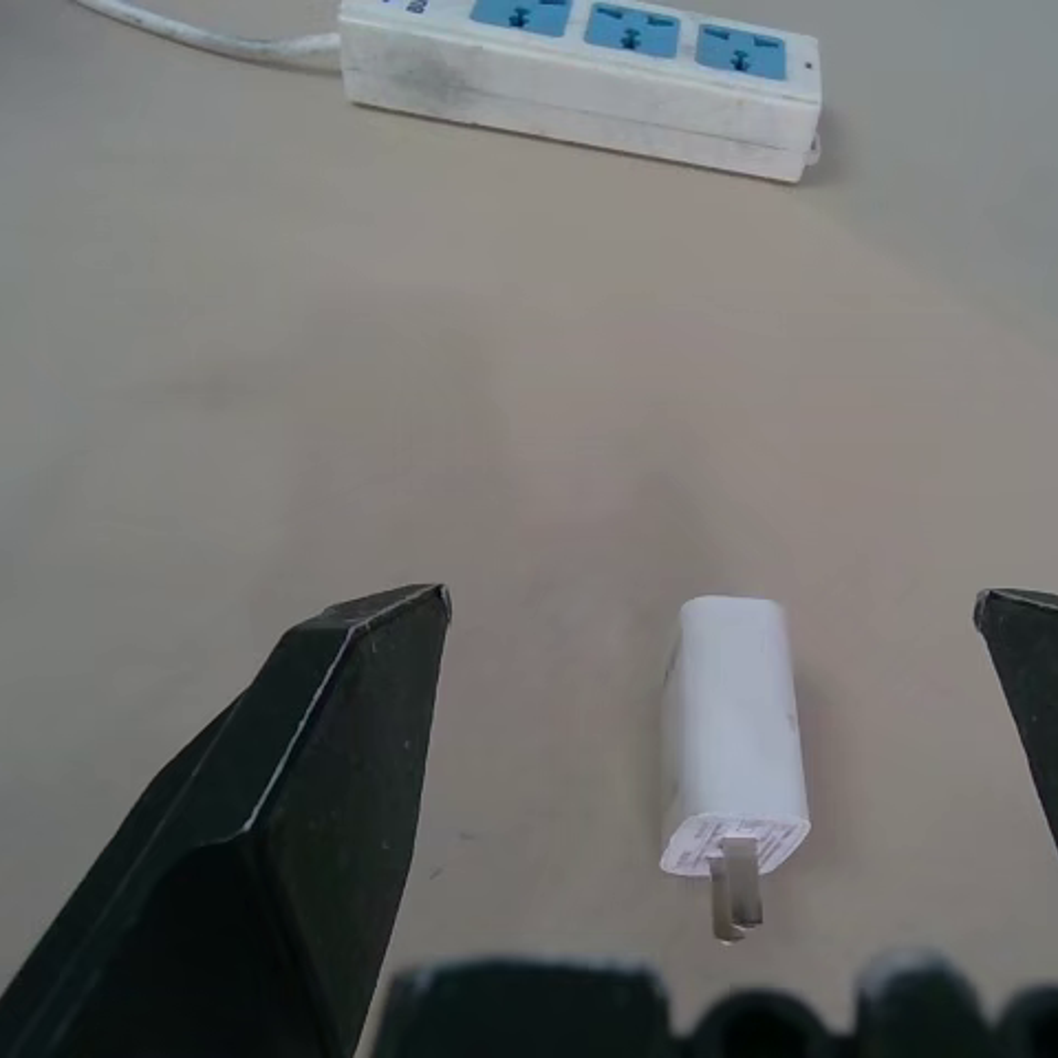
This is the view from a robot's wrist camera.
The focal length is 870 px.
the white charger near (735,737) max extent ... 6.7 cm
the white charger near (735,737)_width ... 2.7 cm
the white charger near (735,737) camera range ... 16.8 cm
